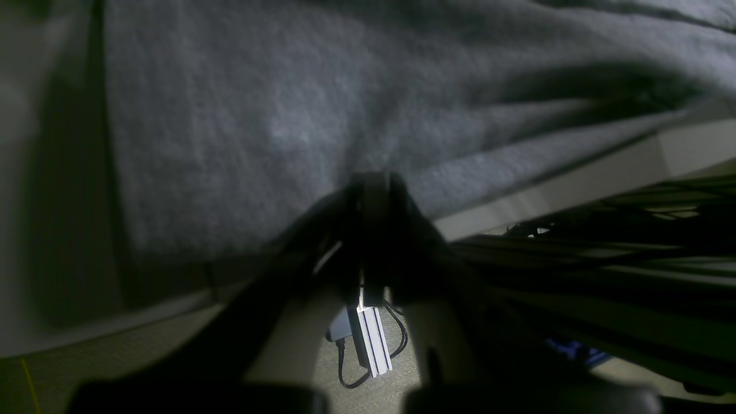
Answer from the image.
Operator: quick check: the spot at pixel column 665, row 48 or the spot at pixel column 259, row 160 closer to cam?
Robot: The spot at pixel column 259, row 160 is in front.
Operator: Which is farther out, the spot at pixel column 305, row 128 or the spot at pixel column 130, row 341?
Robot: That's the spot at pixel column 130, row 341.
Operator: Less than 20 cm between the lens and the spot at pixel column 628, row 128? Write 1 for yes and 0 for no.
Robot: 1
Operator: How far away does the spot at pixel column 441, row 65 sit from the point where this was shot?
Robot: Roughly 12.8 cm from the viewpoint.
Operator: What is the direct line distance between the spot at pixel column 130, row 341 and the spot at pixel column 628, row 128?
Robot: approx 93.2 cm
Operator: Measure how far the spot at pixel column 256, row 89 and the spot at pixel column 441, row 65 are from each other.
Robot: Best guess: 7.4 cm.
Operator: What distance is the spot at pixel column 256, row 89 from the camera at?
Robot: Estimated at 11.8 cm.
